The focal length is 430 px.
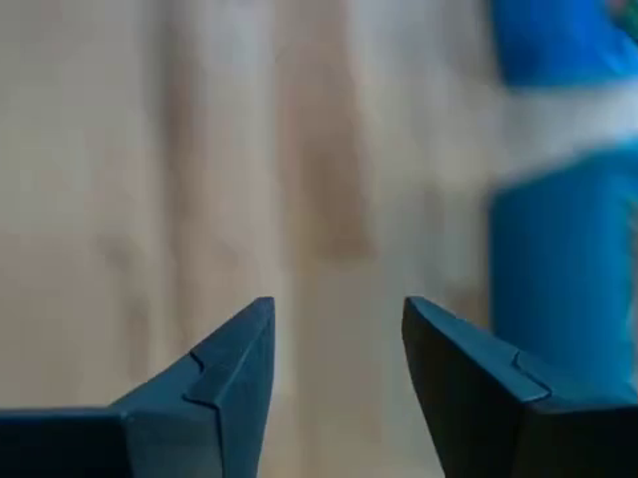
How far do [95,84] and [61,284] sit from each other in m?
0.07

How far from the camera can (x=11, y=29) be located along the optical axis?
126mm

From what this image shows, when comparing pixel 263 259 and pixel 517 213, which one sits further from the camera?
pixel 517 213

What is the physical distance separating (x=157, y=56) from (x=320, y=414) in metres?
0.15

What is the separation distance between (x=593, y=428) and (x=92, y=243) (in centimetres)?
13.5

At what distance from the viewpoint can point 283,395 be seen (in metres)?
0.17

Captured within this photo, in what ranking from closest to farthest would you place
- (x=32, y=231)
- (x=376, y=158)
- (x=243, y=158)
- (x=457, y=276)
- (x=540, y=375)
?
1. (x=540, y=375)
2. (x=32, y=231)
3. (x=243, y=158)
4. (x=376, y=158)
5. (x=457, y=276)

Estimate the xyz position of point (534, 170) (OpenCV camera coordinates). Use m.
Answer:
(0.123, -0.039, 0.250)

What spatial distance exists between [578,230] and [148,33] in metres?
0.18

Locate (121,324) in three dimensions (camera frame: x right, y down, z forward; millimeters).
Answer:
(-64, 28, 138)

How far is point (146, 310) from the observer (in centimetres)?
14.2

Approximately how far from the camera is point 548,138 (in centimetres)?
25.8

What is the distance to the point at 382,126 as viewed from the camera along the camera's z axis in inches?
7.73

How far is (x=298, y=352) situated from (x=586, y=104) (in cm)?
24.8

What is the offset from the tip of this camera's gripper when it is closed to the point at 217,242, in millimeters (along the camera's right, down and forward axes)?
(-44, -17, 46)

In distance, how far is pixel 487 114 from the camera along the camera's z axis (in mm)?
232

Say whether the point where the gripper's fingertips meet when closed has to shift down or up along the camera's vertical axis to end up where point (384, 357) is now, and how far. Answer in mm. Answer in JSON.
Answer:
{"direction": "down", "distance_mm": 34}

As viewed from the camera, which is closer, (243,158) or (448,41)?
(243,158)

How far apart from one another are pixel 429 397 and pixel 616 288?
0.11 metres

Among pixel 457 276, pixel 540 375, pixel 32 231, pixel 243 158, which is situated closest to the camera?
pixel 540 375

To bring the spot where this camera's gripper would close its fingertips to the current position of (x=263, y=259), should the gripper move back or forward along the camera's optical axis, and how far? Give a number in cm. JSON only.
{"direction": "forward", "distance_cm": 5.4}

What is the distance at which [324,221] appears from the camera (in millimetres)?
178

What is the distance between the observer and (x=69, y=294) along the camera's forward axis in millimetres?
131

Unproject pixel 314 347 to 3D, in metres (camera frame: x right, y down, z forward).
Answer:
(-0.002, 0.043, 0.173)

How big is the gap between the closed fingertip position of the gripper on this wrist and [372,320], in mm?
81

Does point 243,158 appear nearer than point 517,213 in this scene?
Yes

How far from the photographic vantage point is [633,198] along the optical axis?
210 mm
